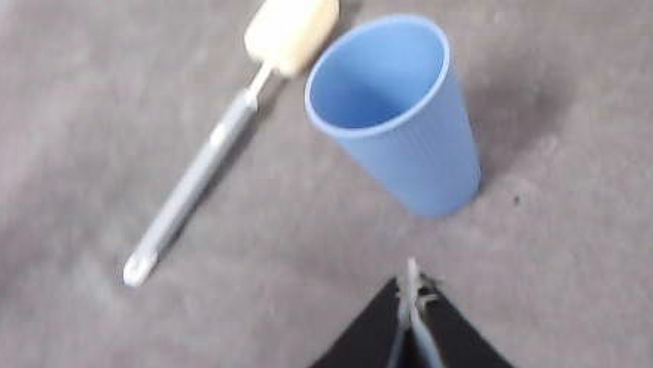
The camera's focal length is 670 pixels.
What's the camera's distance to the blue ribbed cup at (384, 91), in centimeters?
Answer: Close to 40.8 cm.
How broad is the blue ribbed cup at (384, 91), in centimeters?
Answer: Somewhere near 7.4 cm.
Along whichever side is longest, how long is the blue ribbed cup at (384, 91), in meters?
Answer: close to 0.114 m
